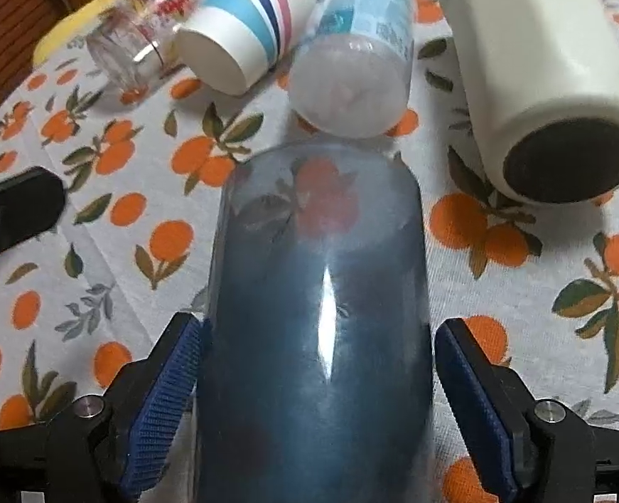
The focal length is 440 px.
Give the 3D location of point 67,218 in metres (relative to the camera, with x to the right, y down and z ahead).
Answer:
(-0.134, -0.015, 0.215)

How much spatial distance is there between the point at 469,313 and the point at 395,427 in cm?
7.5

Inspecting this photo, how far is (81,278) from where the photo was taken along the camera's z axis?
7.60 inches

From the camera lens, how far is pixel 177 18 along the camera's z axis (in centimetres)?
23.6

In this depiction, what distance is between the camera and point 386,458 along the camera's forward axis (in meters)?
0.085

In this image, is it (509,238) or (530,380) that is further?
(509,238)

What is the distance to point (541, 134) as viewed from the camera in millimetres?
127

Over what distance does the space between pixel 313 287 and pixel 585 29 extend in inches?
5.09

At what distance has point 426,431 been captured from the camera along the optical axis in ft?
0.321

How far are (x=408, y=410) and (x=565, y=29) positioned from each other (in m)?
0.132

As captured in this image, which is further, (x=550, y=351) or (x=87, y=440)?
(x=550, y=351)

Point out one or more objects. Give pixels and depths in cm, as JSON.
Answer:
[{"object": "translucent dark blue cup", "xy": [320, 341], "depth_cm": 9.4}]

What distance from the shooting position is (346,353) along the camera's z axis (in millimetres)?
94

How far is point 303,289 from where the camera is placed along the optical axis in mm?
100

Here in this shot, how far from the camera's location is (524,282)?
0.503 feet

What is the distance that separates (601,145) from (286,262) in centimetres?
11.6

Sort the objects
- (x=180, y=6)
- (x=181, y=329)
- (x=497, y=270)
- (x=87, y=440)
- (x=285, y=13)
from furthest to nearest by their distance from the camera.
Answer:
(x=180, y=6) → (x=285, y=13) → (x=497, y=270) → (x=181, y=329) → (x=87, y=440)

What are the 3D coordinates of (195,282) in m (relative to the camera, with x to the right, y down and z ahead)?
(-0.048, 0.013, 0.181)
